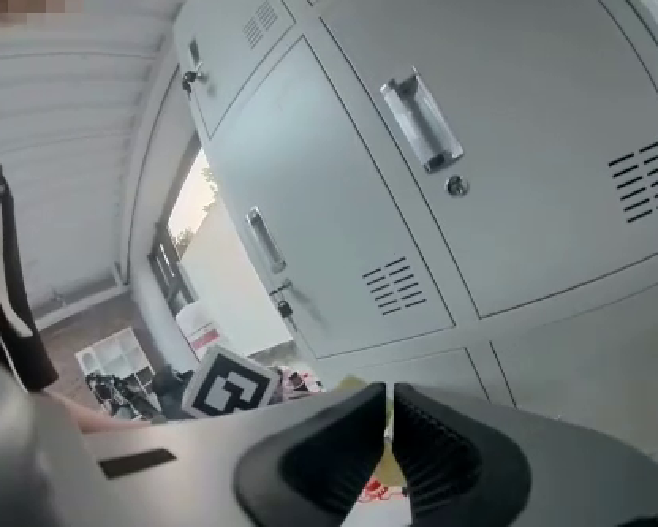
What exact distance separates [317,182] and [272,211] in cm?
9.8

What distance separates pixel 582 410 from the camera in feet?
0.529

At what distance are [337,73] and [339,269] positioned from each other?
0.246 meters

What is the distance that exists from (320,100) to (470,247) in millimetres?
250

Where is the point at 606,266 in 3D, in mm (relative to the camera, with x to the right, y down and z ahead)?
(254, 1, 129)

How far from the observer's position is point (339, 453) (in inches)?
2.91

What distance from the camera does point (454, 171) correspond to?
203 millimetres

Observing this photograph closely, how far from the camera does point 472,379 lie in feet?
0.817

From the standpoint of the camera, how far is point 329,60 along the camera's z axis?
0.814 feet

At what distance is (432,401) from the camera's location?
78mm

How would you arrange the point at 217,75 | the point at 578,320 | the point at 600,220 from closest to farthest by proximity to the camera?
1. the point at 600,220
2. the point at 578,320
3. the point at 217,75

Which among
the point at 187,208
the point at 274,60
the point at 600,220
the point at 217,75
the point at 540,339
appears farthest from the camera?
the point at 187,208

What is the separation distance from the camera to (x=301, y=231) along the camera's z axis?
348mm

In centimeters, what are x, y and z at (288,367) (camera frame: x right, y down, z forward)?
(-30.7, 72.9, 165.6)

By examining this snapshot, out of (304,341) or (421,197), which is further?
(304,341)

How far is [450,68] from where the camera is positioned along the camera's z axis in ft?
0.574

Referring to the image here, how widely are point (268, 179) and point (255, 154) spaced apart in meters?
0.049

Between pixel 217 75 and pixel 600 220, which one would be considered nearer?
pixel 600 220

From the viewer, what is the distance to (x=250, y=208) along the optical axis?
404mm

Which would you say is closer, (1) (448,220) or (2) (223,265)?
(1) (448,220)

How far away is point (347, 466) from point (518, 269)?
8.83 inches

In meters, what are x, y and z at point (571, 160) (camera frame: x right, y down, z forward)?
(0.205, -0.096, 0.132)

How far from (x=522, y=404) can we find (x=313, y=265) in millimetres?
346
